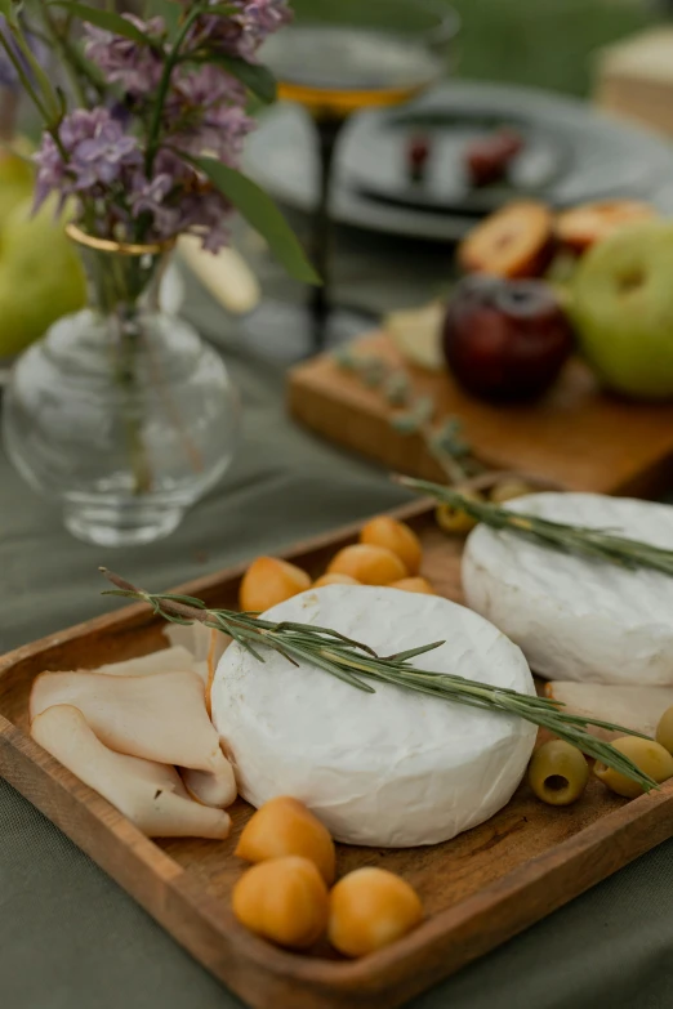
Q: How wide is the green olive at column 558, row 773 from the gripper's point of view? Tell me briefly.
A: Close to 2.1 centimeters.
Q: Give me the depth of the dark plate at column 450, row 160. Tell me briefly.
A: Roughly 117.6 centimeters.
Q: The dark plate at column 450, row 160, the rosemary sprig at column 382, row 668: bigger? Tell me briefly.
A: The rosemary sprig is the bigger object.
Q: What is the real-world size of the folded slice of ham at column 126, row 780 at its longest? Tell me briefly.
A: Estimated 7.4 centimeters.
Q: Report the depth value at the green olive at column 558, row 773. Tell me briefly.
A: It's roughly 64.2 centimeters from the lens.
